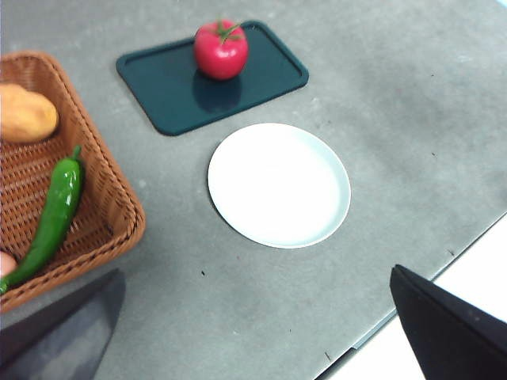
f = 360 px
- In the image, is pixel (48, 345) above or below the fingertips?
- In the image, pixel (48, 345) is below the fingertips.
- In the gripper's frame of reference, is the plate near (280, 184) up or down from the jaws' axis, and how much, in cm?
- In gripper coordinates, the vertical correction needed to align with the plate near (280, 184) is 8.8 centimetres down.
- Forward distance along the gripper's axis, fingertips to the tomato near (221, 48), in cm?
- It's 43.1 centimetres.
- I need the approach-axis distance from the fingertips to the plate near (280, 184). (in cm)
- About 34.3 centimetres.
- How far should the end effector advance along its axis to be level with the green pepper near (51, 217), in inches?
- I'd say 9.0 inches.
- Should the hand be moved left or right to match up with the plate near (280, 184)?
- I'm going with right.
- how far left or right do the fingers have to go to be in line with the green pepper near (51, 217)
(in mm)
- Roughly 211 millimetres left for the green pepper near (51, 217).
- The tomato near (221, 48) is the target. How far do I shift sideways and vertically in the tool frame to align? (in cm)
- Aligning the claw with the tomato near (221, 48) in the tool frame takes 5.4 centimetres left and 8.0 centimetres up.
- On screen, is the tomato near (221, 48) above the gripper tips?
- Yes.
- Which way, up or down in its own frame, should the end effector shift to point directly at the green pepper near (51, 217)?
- In the gripper's own frame, pointing straight at the green pepper near (51, 217) requires the gripper to move down.
